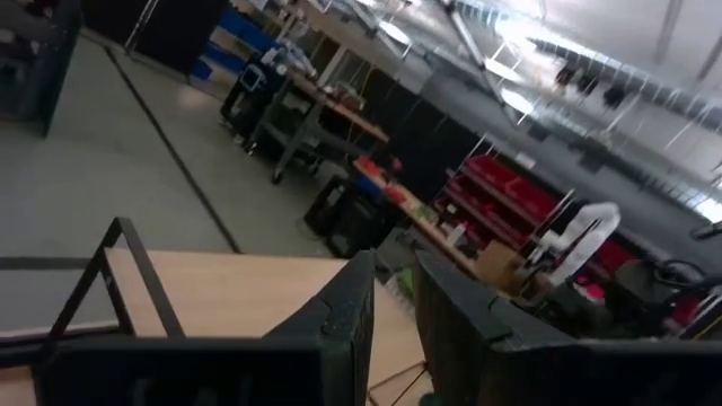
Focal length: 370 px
distance from camera to the spot at [174, 167] (m)	2.8
the spot at [122, 307] range from camera (m)	0.3
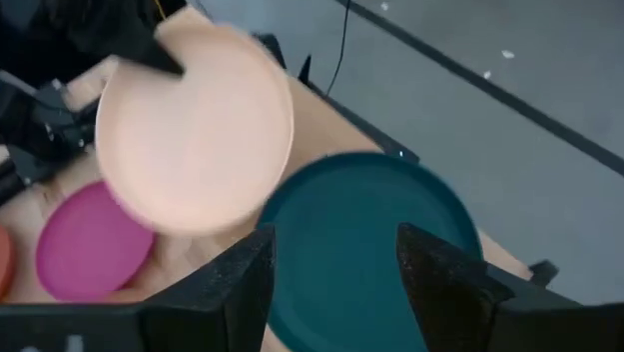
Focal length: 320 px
distance from camera to the spot at [380, 228] (m)	0.3
the spot at [315, 149] range from camera (m)	0.4
